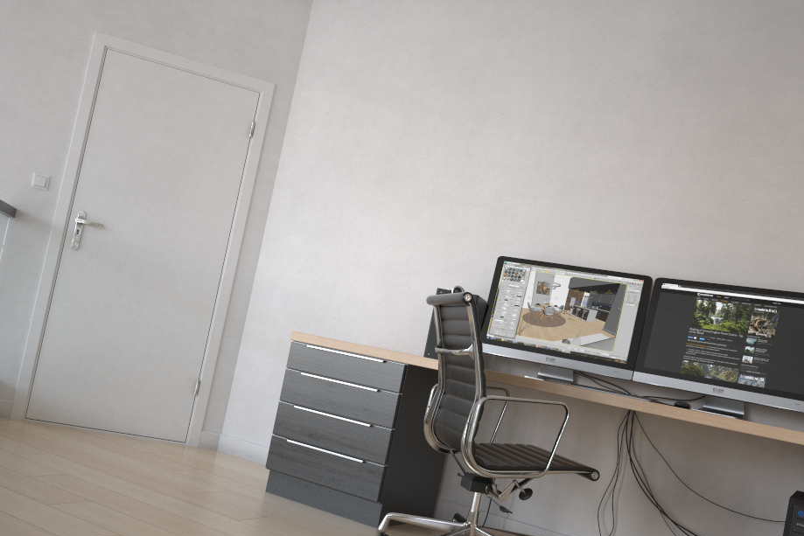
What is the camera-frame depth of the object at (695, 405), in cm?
291.1
